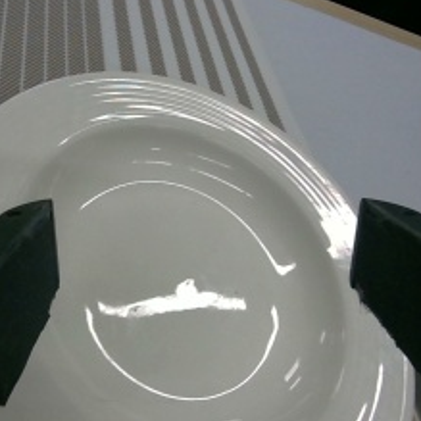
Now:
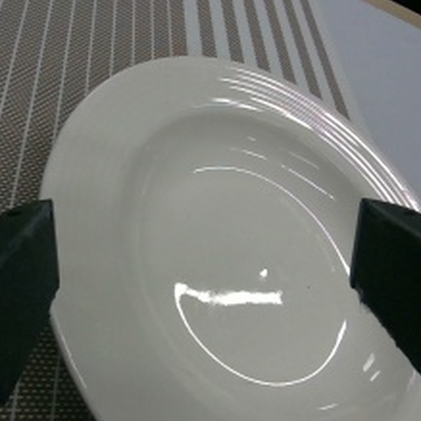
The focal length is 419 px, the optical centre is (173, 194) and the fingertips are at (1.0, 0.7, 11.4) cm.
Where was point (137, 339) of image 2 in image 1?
[33, 370]
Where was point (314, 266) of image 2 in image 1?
[242, 272]
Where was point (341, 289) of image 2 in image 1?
[270, 294]
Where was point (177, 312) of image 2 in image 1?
[90, 335]
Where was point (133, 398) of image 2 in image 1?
out of view
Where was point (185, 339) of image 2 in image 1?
[98, 364]
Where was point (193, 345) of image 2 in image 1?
[107, 368]
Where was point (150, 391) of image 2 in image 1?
out of view
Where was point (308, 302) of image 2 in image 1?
[237, 311]
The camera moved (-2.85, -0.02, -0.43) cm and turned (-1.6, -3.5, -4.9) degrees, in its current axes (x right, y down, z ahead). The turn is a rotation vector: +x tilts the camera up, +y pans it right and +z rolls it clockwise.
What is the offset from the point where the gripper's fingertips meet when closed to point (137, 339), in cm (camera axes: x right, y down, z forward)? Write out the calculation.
Match in image 1: (33, 370)
Lens distortion: small
With the camera's turn undone = (33, 370) rotated by (1.6, 3.5, 4.9) degrees = (49, 342)
Disparity in x = 49 − 137 = -88 px
Pixels from centre = 49 − 173 = -124 px
Depth = (focal length × move right − pixels from centre × move ahead) / disparity = (419 × (-2.85) − (-124) × (-0.43)) / (-88) = (-1194.15 − 53.32) / (-88) = -1247.47 / (-88) = 14.2 cm
Right of the camera = (x − centre x) × depth / focal length = (137 − 173) × 14.2 / 419 = -1.2 cm
Down from the camera = (y − centre y) × depth / focal length = (339 − 194) × 14.2 / 419 = 4.9 cm
From the fingertips = (right, down, depth) − fingertips = (-1.2, 4.9, 14.2) − (1.0, 0.7, 11.4) = (-2.2, 4.2, 2.8) cm
Between the fingers? no
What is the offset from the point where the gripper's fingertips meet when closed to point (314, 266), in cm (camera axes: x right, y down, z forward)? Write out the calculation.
Match in image 1: (242, 272)
Lens distortion: small
With the camera's turn undone = (242, 272) rotated by (1.6, 3.5, 4.9) degrees = (262, 268)
Disparity in x = 262 − 314 = -52 px
Pixels from centre = 262 − 173 = 89 px
Depth = (focal length × move right − pixels from centre × move ahead) / disparity = (419 × (-2.85) − 89 × (-0.43)) / (-52) = (-1194.15 − (-38.27)) / (-52) = -1155.88 / (-52) = 22.2 cm
Right of the camera = (x − centre x) × depth / focal length = (314 − 173) × 22.2 / 419 = 7.5 cm
Down from the camera = (y − centre y) × depth / focal length = (266 − 194) × 22.2 / 419 = 3.8 cm
From the fingertips = (right, down, depth) − fingertips = (7.5, 3.8, 22.2) − (1.0, 0.7, 11.4) = (6.5, 3.1, 10.8) cm
Between the fingers? no
